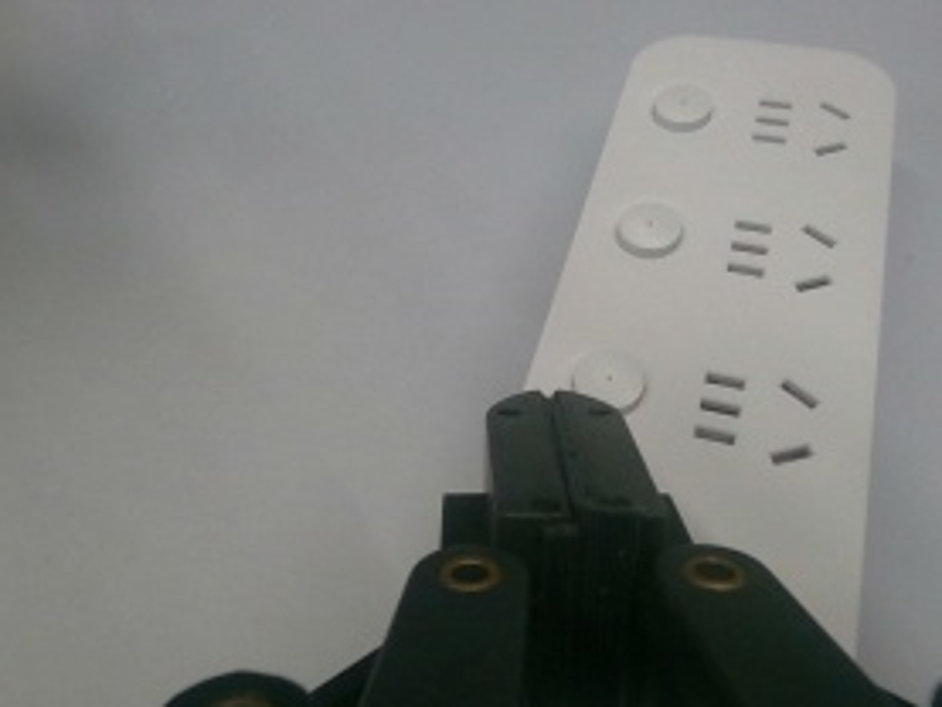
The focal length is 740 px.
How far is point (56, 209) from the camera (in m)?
0.240
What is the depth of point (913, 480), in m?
0.168
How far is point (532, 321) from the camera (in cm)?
20.1
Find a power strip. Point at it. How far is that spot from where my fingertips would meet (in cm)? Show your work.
Where the fingertips would meet: at (526, 450), depth ≈ 11.2 cm
Power strip: at (712, 331), depth ≈ 15.6 cm
Ahead = object depth - fingertip depth = 15.6 - 11.2 = 4.4 cm
Right of the fingertips ≈ 4.3 cm
Down from the fingertips ≈ -2.3 cm
Distance = √(ahead² + right² + down²) = √(4.4² + 4.3² + (-2.3)²) = 6.6 cm
